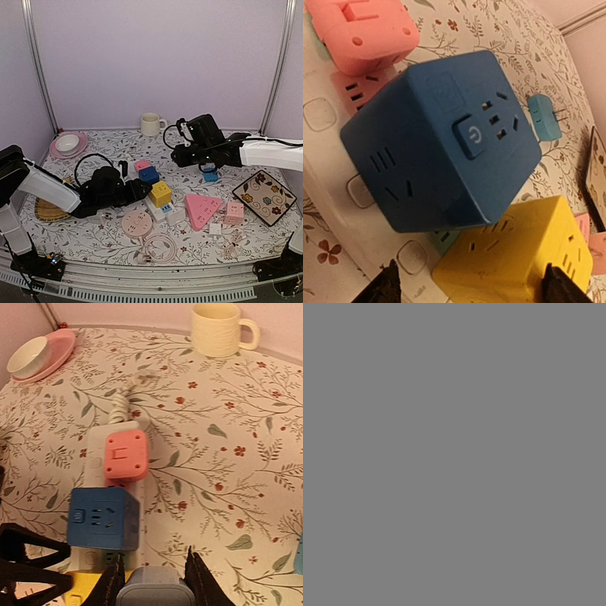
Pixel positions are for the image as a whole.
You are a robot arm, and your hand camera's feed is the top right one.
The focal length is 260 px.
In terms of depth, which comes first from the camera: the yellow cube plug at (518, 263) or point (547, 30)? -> the yellow cube plug at (518, 263)
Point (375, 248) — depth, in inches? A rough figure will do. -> around 4 in
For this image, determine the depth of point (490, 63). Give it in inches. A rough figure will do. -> around 4 in
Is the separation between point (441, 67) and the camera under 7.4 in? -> yes
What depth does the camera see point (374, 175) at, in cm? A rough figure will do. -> around 11 cm
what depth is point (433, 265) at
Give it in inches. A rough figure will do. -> around 5 in
